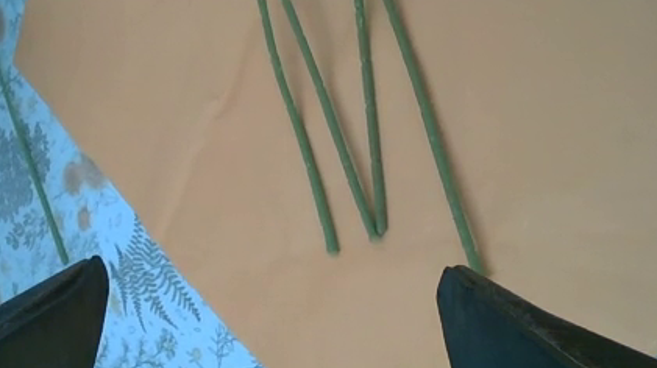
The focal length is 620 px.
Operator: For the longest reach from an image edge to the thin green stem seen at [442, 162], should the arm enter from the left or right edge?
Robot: Left.
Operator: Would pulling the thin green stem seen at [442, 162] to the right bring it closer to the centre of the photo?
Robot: No.
